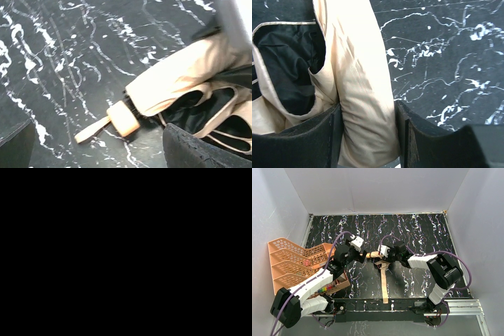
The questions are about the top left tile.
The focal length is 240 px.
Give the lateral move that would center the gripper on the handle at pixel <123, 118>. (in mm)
31mm to the right, approximately.
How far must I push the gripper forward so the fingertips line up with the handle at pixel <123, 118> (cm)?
That'd be 8.7cm.
